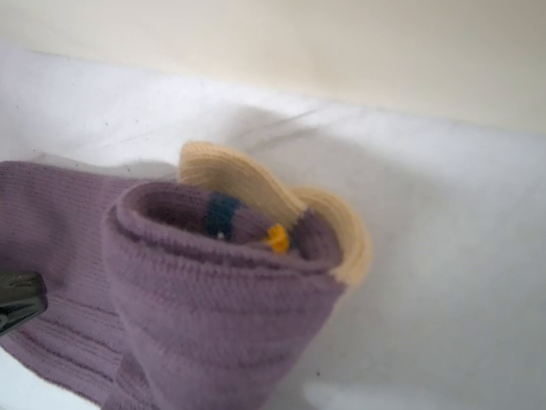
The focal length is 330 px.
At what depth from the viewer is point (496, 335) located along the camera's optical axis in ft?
0.270

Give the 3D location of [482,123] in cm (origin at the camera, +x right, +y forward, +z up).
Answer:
(4.2, 8.1, 1.6)

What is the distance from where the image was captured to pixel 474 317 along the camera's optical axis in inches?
3.28

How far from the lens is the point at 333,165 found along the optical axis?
3.55 inches

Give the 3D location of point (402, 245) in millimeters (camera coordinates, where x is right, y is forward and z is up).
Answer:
(30, 87, -9)

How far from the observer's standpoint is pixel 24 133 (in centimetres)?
12.7

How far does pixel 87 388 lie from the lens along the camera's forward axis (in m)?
0.106

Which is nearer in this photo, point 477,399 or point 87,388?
point 477,399

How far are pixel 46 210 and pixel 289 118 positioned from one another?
8.5cm

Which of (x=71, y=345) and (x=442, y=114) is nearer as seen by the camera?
(x=442, y=114)

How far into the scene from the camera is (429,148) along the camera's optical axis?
0.084 metres

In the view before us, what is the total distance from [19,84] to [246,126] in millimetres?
112

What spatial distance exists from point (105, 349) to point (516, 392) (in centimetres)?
11.1

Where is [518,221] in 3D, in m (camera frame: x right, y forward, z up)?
(0.049, 0.080, -0.004)

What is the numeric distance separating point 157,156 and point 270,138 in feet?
0.126

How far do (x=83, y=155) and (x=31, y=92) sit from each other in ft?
0.136

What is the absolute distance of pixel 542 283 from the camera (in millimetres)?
80

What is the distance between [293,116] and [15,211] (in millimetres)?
101

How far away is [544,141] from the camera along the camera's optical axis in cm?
7.9

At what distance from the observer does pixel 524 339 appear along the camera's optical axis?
0.266 feet
